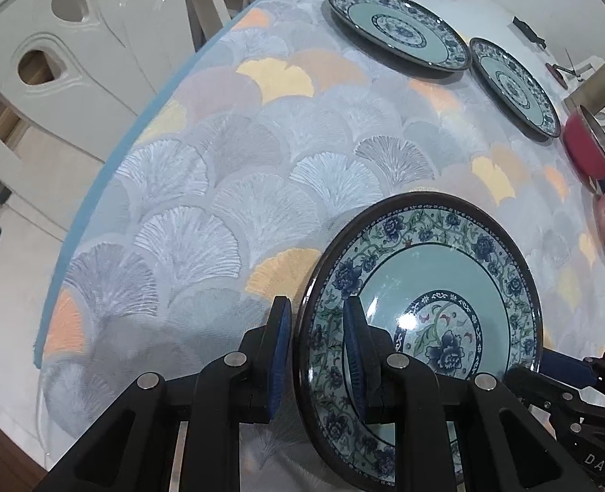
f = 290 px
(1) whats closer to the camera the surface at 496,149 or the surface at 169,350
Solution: surface at 169,350
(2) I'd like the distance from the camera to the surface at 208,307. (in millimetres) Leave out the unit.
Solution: 130
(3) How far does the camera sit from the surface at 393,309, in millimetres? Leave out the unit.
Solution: 140
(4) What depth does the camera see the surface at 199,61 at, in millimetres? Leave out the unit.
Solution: 168
